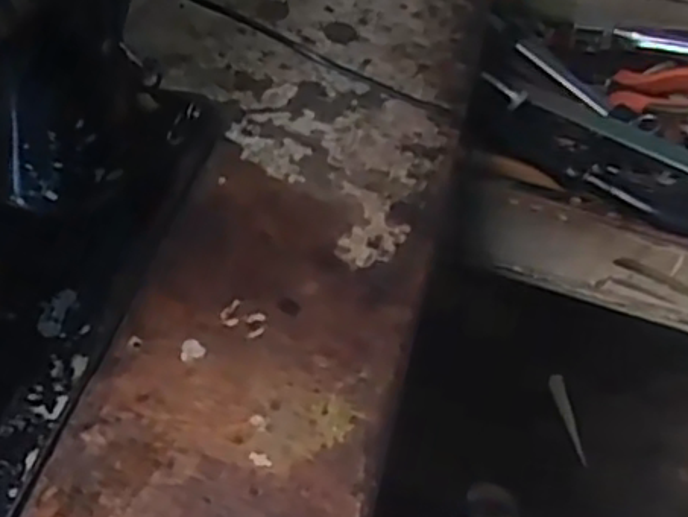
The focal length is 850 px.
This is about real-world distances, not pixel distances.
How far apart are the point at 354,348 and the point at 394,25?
28.1cm

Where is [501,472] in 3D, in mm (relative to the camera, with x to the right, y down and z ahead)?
(209, 281, 1190)

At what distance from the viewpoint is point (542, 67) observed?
0.72 m

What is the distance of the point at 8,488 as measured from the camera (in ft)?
1.27

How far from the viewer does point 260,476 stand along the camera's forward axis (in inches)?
15.90

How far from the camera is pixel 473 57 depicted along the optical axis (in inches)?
23.92

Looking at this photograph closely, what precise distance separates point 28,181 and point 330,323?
0.635ft

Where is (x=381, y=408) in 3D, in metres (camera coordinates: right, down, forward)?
(0.018, 0.072, 0.430)

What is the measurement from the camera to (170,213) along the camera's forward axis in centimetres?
49.1

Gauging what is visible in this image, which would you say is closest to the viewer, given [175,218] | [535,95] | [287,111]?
[175,218]

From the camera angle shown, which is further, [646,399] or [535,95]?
[646,399]

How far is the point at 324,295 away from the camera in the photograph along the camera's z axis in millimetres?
468

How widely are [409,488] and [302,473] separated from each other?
0.79 meters

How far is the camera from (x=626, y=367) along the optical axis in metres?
1.31

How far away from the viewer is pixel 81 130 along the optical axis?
465 millimetres

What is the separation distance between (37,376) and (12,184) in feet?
0.41

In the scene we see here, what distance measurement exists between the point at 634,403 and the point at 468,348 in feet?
0.83

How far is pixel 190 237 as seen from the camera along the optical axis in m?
0.48

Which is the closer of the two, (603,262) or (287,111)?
(287,111)

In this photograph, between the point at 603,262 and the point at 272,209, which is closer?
the point at 272,209

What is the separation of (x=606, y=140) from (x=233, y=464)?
42.2cm

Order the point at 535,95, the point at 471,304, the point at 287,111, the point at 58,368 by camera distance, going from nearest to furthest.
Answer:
the point at 58,368 → the point at 287,111 → the point at 535,95 → the point at 471,304

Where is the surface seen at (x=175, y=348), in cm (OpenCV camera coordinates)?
(-8.8, 4.6, 44.2)
